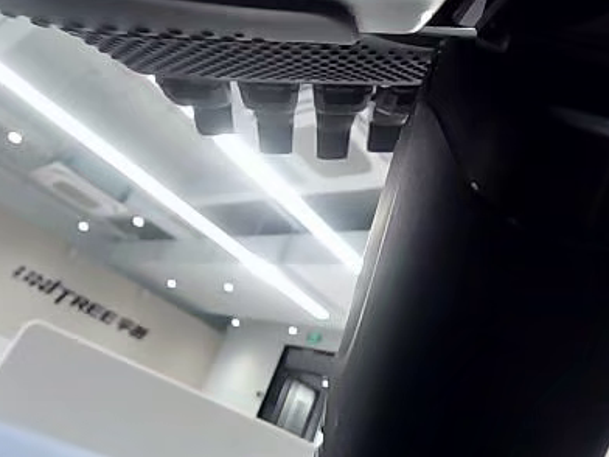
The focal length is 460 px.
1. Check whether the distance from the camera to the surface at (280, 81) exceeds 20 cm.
no
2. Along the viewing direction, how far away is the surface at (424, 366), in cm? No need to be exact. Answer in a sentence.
The camera is 5 cm from the surface at (424, 366).
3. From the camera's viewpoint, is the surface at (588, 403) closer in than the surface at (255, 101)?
yes
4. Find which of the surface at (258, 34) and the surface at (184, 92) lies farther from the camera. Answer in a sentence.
The surface at (184, 92), it's more distant.
